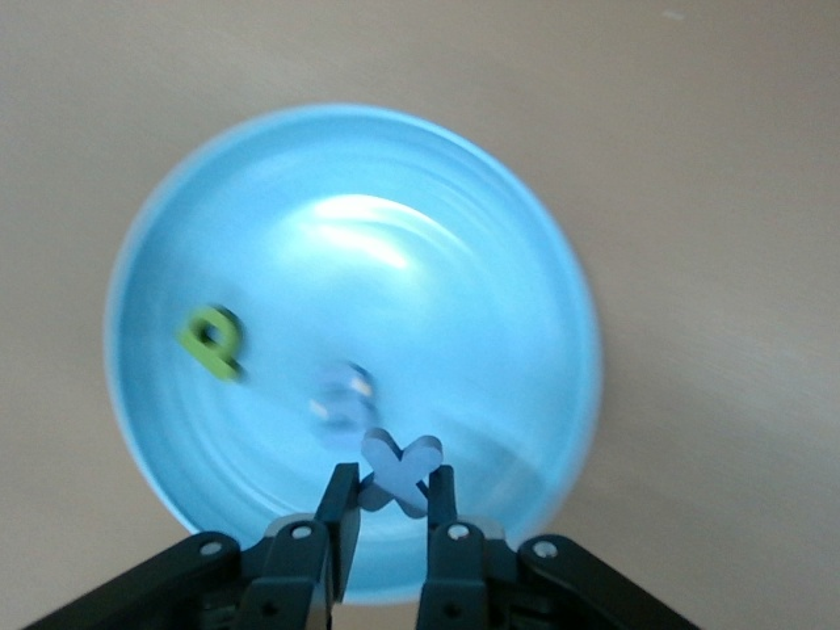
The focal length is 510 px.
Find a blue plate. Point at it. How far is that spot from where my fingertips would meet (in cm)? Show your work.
Where the fingertips would meet: at (392, 512), depth ≈ 16.4 cm
Blue plate: at (355, 235), depth ≈ 21.6 cm
Ahead = object depth − fingertip depth = 21.6 − 16.4 = 5.2 cm
Right of the fingertips ≈ -1.9 cm
Down from the fingertips ≈ -9.8 cm
Straight-line distance = √(ahead² + right² + down²) = √(5.2² + (-1.9)² + (-9.8)²) = 11.3 cm
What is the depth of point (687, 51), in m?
0.197
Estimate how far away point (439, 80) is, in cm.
21.0
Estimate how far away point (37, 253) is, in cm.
24.1
